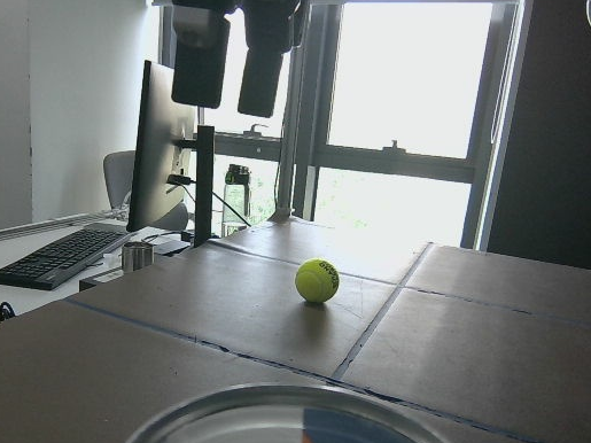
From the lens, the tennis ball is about 31 in away.
